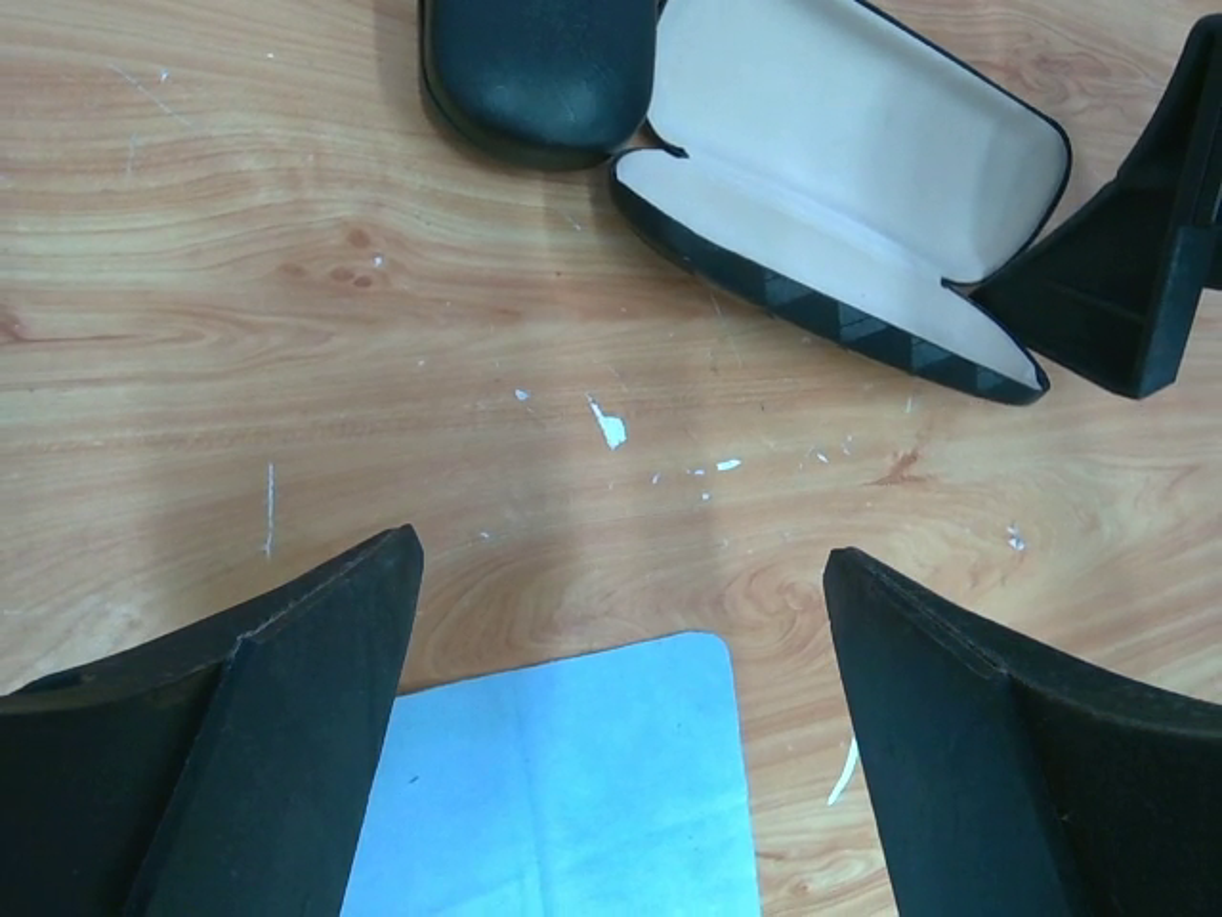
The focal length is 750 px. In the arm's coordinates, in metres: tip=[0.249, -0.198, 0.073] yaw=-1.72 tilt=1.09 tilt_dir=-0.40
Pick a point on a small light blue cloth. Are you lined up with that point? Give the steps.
Small light blue cloth: pixel (566, 788)
Spot straight below the gripper: (522, 563)
Gap right in the picture ~ 0.016 m
Gap up in the picture ~ -0.061 m
Picture right, in the arm's axes = (cos(yaw), sin(yaw)) = (cos(-1.72), sin(-1.72)) = (-0.149, -0.989)
Picture up, in the arm's axes = (-sin(yaw), cos(yaw)) = (0.989, -0.149)
Move = gap right * picture right + gap up * picture up = 0.016 * (-0.149, -0.989) + (-0.061) * (0.989, -0.149) = (-0.063, -0.007) m
Target = tip + move = (0.249, -0.198) + (-0.063, -0.007) = (0.186, -0.205) m
Length of the move = sqrt((-0.063)**2 + (-0.007)**2) = 0.063 m
Lined up (within 0.02 m)? 0.063 >= 0.02, so no
